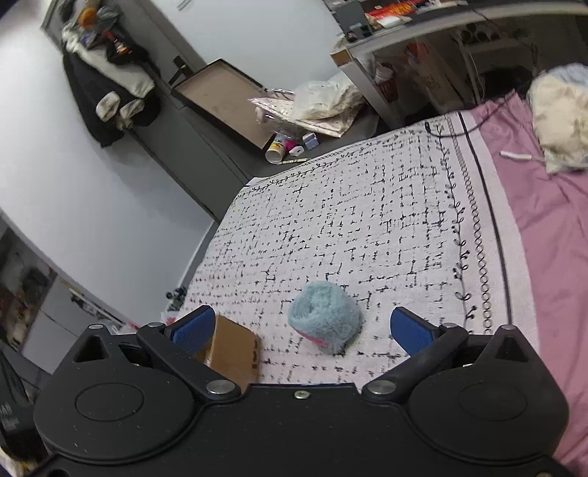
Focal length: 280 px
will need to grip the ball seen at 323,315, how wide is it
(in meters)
0.094 meters
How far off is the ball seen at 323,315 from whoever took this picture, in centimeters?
31.3 centimeters
